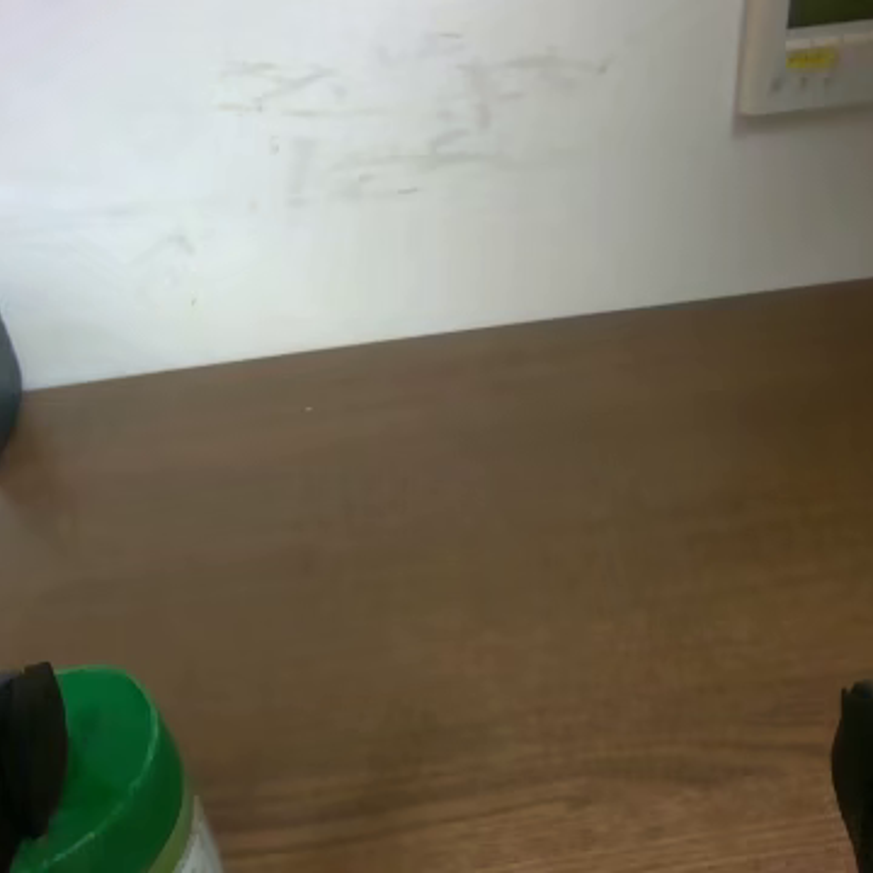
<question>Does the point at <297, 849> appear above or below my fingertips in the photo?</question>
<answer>The point at <297, 849> appears below the fingertips in the photo.</answer>
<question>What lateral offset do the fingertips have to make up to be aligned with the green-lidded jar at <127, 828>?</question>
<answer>7.3 cm to the left.</answer>
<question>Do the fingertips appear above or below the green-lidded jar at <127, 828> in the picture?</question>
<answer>In the picture, the fingertips are above the green-lidded jar at <127, 828>.</answer>
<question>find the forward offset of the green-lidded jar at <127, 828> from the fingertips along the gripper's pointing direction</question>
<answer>6.0 cm along the approach axis.</answer>
